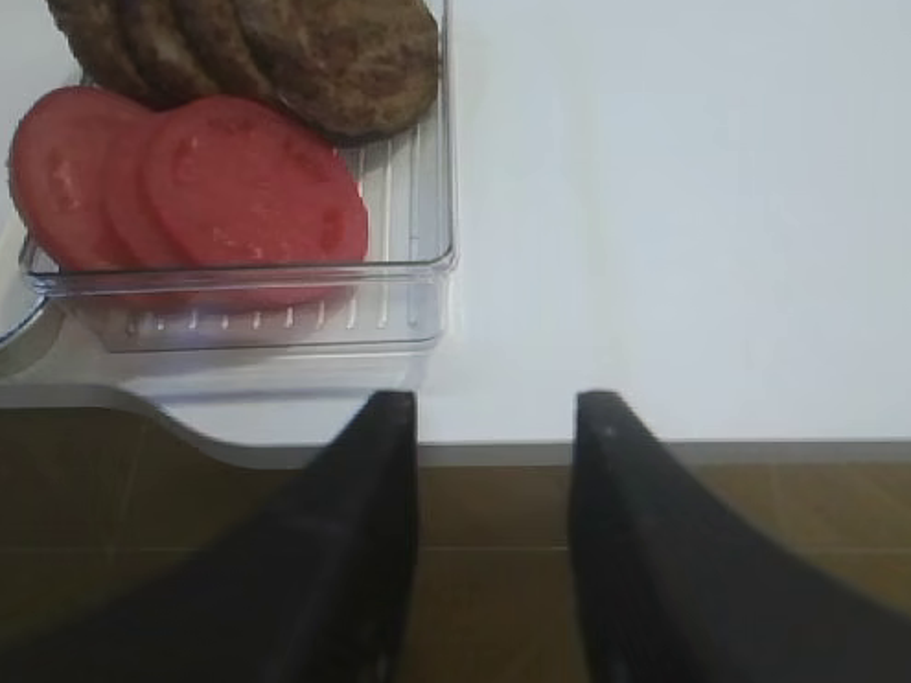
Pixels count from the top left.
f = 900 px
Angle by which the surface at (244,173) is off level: 37 deg
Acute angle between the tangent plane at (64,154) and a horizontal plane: 46 deg
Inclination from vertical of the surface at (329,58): 50 deg
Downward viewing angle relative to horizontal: 58 deg
